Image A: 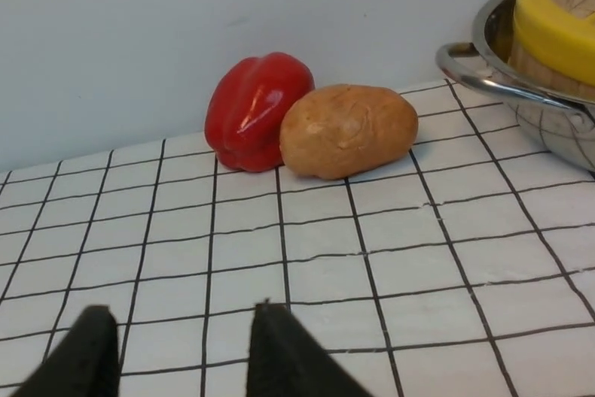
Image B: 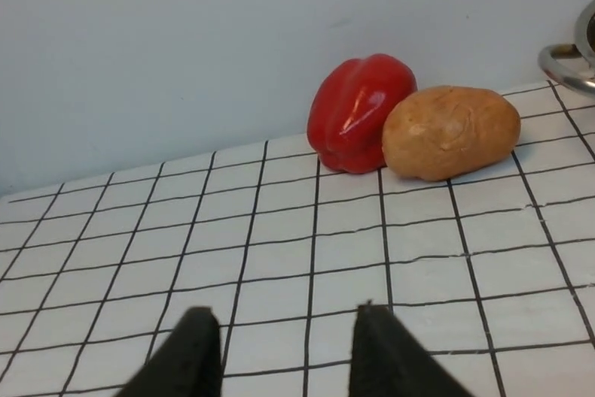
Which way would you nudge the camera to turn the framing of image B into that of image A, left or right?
right
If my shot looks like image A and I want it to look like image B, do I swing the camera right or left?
left
